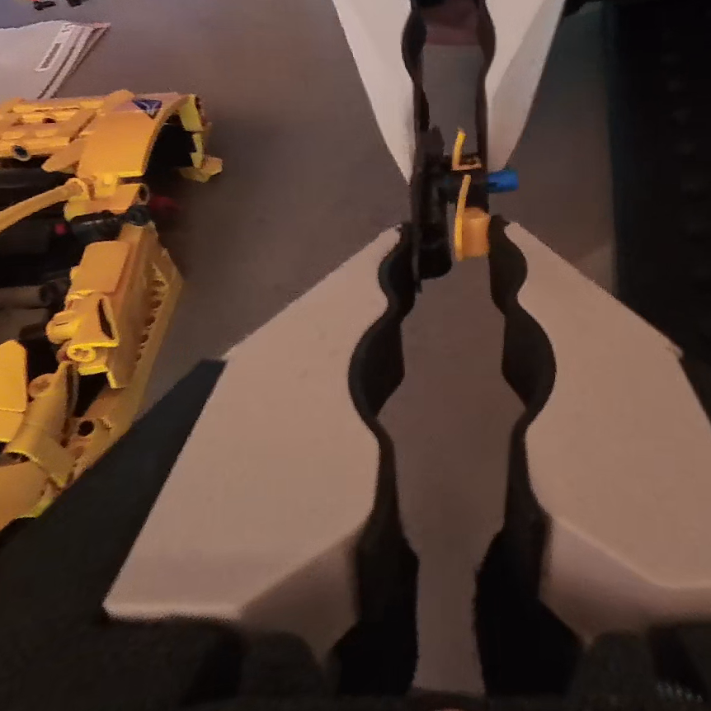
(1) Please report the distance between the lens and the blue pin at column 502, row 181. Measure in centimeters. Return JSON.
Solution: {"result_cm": 14.0}
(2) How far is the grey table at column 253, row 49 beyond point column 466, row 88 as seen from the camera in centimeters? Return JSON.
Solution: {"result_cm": 6.5}
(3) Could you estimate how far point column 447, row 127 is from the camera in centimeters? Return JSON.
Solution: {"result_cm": 29.8}
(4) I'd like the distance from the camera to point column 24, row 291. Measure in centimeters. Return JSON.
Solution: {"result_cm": 24.7}
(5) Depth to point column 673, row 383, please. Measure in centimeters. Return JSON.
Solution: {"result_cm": 8.5}
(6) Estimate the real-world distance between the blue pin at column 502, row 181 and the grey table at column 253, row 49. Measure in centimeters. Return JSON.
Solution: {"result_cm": 28.6}
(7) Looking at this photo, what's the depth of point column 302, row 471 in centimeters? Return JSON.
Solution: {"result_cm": 8.1}
